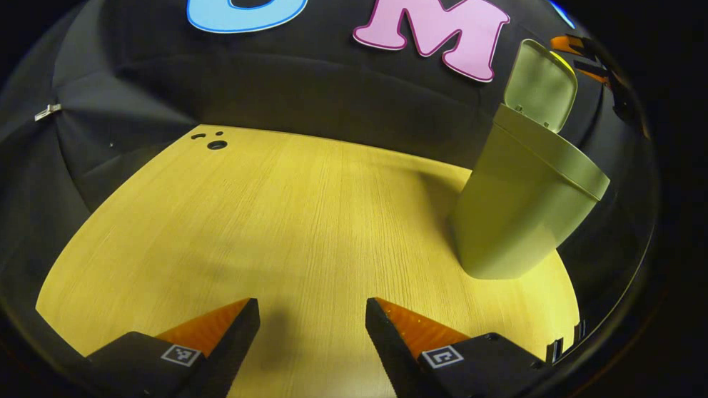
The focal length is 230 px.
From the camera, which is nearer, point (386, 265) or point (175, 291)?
point (175, 291)

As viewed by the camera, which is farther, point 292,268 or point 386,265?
point 386,265

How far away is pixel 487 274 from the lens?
34.1cm

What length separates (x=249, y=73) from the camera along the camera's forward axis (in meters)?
0.461

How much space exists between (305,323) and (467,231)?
31.2 centimetres

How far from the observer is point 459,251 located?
0.387 m

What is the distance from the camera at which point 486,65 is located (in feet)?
1.324

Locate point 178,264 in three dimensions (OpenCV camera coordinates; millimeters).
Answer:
(-240, 106, 242)

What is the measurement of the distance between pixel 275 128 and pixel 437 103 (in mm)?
459

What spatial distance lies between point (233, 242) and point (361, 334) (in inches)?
9.29

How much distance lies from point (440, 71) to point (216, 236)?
607 millimetres

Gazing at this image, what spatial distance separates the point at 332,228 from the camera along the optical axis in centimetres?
38.6

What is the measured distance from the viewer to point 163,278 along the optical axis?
0.215 metres

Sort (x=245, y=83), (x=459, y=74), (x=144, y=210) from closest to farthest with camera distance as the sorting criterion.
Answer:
(x=144, y=210), (x=459, y=74), (x=245, y=83)

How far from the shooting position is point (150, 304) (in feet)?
0.579

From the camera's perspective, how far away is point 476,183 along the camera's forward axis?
380mm

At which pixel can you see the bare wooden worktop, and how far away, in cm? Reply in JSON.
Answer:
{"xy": [287, 225], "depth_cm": 36.7}

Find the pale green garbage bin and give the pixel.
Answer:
[519, 214]

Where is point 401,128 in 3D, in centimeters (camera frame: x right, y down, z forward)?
(13.6, -22.0, 60.5)
